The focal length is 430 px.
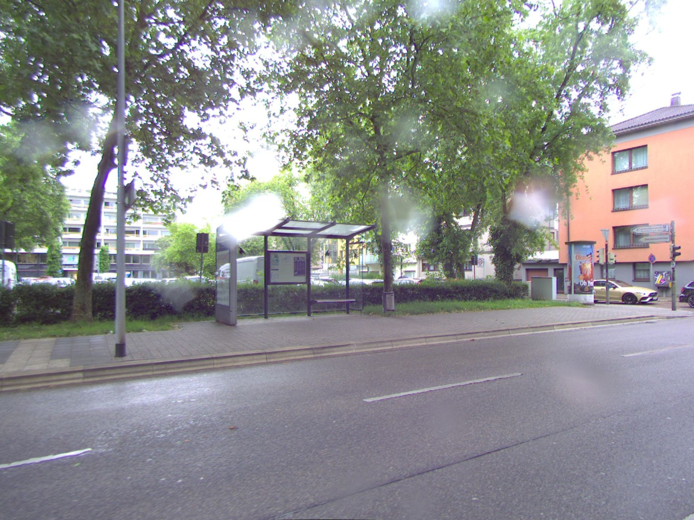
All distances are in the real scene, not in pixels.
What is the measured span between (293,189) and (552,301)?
114 ft

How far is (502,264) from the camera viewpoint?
2230 centimetres

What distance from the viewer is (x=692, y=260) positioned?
29869mm

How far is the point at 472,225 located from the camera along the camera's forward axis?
29.3 meters

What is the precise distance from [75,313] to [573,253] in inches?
886

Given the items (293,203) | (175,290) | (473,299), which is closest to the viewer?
(175,290)

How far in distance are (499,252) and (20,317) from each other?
20160mm

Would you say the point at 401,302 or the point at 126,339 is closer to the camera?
the point at 126,339

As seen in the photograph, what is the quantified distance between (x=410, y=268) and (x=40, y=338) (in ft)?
154

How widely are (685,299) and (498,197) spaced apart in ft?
35.8

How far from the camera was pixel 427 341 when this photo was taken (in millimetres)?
9904

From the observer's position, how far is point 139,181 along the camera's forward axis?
1539cm

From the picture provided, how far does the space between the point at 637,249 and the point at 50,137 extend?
3612 centimetres

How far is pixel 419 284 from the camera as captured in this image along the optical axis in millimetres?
19127

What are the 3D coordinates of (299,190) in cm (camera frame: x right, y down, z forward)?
(-551, -758, 4857)

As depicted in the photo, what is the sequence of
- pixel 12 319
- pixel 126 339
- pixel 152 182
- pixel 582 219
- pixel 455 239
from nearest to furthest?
1. pixel 126 339
2. pixel 12 319
3. pixel 152 182
4. pixel 455 239
5. pixel 582 219

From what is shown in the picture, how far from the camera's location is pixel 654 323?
1324 cm

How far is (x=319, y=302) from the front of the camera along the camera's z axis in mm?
16243

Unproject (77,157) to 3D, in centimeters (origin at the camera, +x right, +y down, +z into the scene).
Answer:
(-1375, -501, 2124)

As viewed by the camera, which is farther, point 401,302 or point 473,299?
point 473,299

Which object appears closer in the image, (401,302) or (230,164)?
(230,164)

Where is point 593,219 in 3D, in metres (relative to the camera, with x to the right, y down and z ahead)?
(19.45, -3.10, 34.75)

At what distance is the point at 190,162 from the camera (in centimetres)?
1447
